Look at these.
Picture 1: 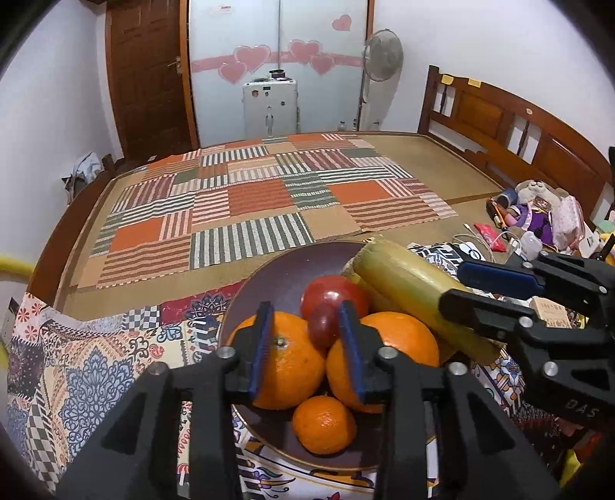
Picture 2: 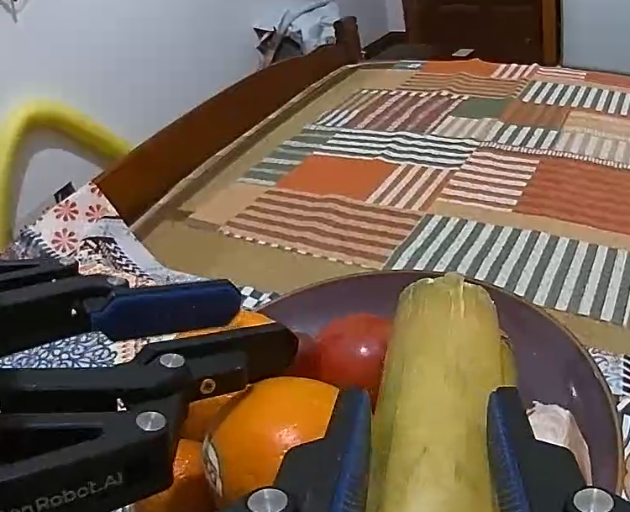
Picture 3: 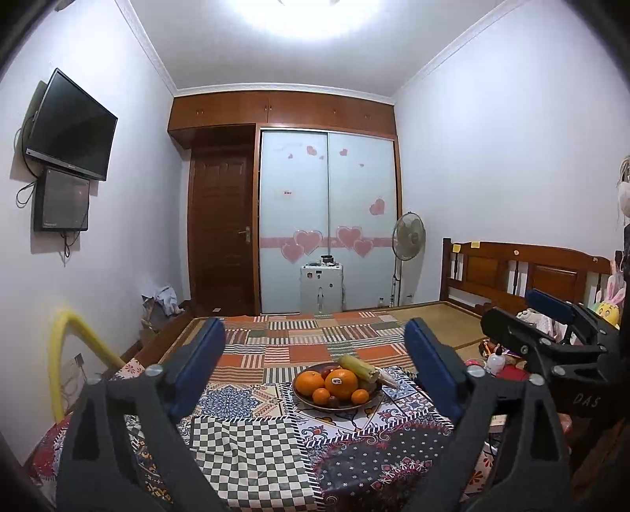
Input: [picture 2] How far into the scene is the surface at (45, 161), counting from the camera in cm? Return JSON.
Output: {"answer_cm": 128.1}
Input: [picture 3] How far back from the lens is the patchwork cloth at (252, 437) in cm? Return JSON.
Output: {"answer_cm": 32.3}
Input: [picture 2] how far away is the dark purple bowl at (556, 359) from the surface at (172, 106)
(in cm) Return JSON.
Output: {"answer_cm": 163.3}
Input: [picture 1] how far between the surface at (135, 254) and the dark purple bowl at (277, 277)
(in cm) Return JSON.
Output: {"answer_cm": 51.0}
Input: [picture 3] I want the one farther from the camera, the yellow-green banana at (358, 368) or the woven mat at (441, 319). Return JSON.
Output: {"answer": "woven mat"}
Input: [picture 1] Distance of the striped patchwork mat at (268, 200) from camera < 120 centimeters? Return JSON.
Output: {"answer": true}
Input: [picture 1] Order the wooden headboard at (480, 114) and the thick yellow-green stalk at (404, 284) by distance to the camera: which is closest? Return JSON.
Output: {"answer": "thick yellow-green stalk"}
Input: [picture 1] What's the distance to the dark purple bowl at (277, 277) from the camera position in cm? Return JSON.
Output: {"answer_cm": 20.7}
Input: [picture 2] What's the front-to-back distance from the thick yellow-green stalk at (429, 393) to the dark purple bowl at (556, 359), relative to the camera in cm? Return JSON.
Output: {"answer_cm": 6.9}
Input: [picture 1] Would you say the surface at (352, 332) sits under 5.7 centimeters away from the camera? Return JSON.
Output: {"answer": false}
